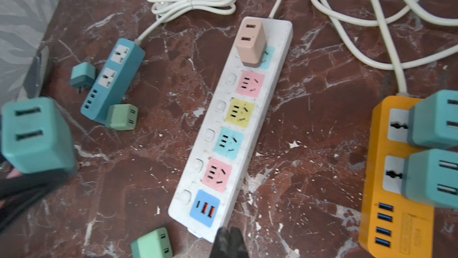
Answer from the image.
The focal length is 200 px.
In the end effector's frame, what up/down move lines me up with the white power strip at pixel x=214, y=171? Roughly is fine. down by 89mm
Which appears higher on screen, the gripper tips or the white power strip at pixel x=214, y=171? the white power strip at pixel x=214, y=171
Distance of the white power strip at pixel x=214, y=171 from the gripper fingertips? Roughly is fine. 174mm
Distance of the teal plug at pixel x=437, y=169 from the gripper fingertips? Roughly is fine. 184mm
